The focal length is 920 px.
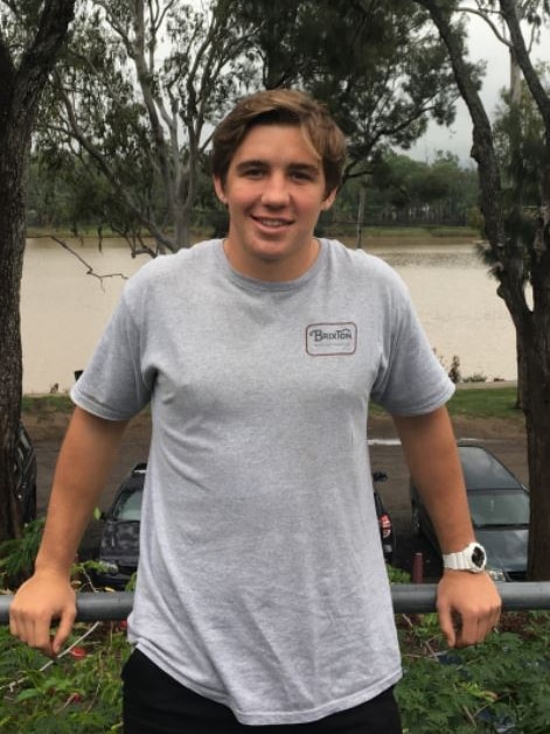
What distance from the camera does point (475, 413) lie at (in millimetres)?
18141

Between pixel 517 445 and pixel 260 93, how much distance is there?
15.7m

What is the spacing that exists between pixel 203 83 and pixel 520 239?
624cm

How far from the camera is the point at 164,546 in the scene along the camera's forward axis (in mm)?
1428

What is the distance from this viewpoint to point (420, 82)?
18812 millimetres

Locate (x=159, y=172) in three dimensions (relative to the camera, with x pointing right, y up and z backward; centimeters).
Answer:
(-230, 388, -1838)

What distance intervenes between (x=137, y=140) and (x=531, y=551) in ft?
42.0

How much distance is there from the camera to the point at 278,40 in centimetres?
1573

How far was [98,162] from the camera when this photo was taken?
17.8 meters

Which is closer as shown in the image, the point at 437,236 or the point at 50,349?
the point at 50,349

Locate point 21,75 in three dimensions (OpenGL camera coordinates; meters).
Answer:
(-1.60, 1.84, -5.82)

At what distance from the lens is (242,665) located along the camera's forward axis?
139cm

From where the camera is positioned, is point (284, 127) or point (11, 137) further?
point (11, 137)

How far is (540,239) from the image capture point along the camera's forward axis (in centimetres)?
746

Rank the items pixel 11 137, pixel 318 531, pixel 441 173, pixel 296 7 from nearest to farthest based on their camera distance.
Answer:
pixel 318 531 → pixel 11 137 → pixel 296 7 → pixel 441 173

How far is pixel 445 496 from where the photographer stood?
163 centimetres

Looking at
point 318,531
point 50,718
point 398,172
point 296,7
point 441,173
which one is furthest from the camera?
point 441,173

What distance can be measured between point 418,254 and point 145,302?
5179cm

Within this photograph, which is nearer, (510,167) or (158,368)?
(158,368)

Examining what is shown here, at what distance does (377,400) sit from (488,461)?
10254 millimetres

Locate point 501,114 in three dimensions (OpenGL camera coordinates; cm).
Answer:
(487, 542, -1986)

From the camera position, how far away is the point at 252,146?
1.45 m

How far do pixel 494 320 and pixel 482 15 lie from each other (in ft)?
67.9
